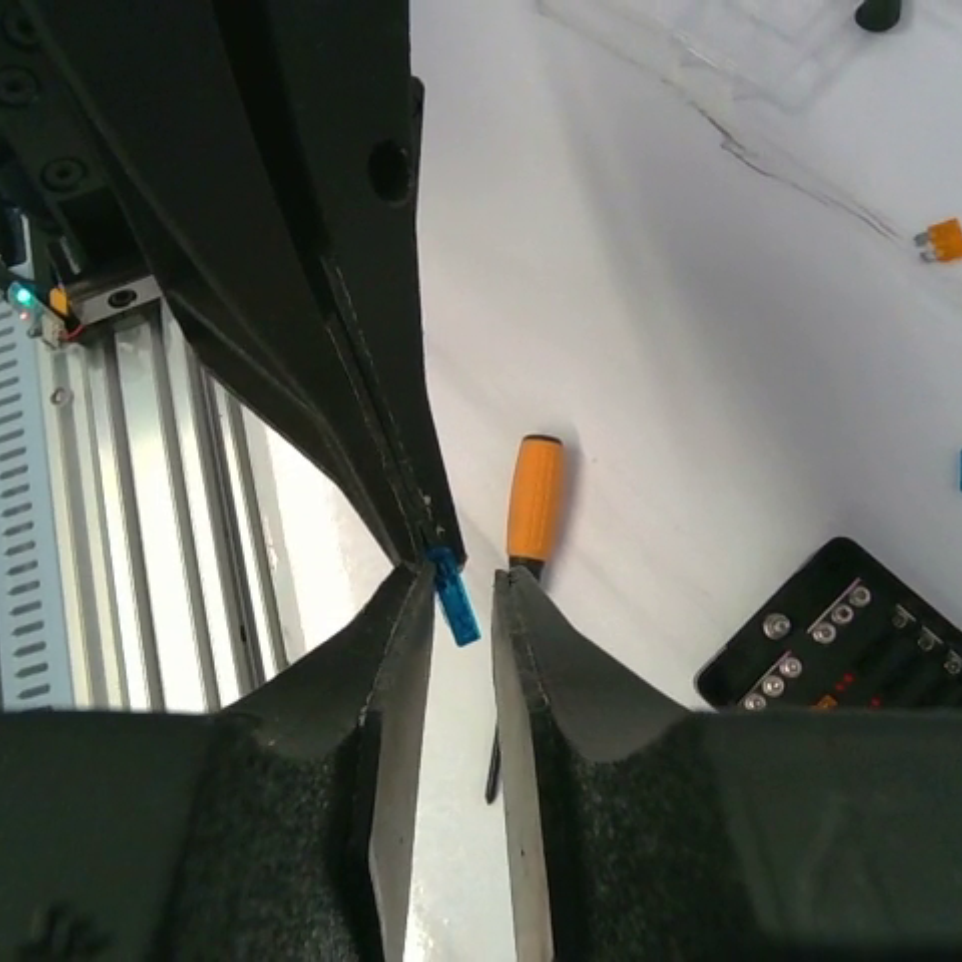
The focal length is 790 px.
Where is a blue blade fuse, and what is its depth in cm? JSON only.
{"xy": [451, 590], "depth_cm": 15.4}
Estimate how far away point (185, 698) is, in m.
0.383
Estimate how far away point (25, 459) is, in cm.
43.3
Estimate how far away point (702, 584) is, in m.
0.345
